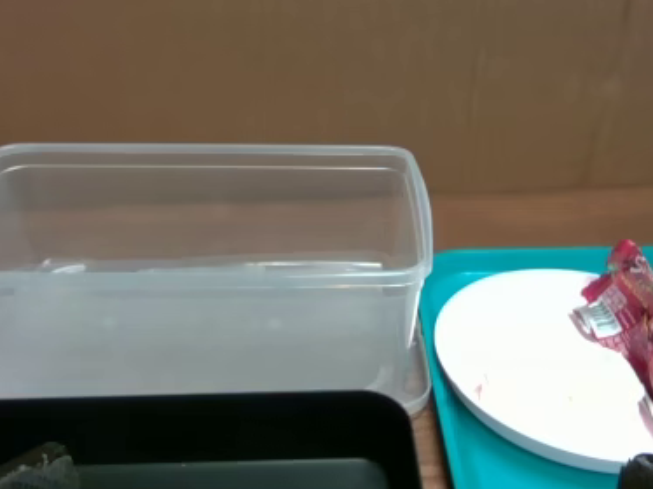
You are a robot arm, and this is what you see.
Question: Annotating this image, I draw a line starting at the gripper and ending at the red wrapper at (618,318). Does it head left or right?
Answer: Right.

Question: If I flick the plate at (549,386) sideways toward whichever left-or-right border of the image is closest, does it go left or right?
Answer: Right.

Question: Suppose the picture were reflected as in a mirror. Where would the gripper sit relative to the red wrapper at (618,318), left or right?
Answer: Right.

